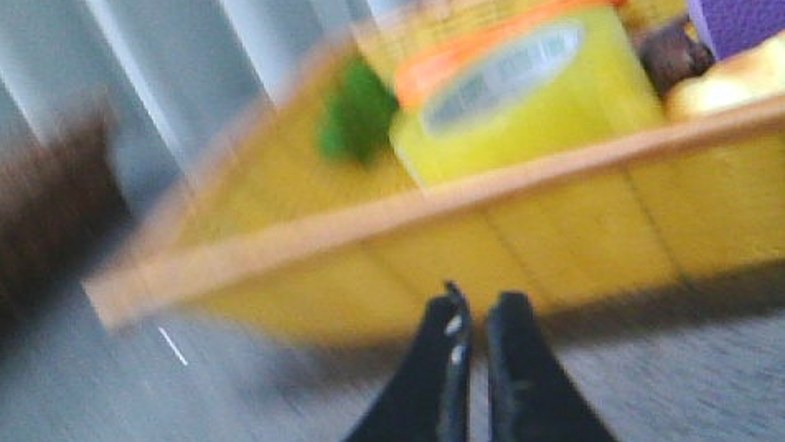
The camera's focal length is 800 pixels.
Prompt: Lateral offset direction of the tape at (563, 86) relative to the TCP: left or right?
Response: Right.

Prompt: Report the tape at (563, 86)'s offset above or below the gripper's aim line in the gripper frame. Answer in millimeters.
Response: 23 millimeters down.

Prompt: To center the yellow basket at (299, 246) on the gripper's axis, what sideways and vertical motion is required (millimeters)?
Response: 54 millimeters left, 58 millimeters down.

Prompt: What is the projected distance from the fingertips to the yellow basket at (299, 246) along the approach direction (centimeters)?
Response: 13.8 centimeters.

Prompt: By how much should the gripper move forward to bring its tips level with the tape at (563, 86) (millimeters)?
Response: 201 millimeters.

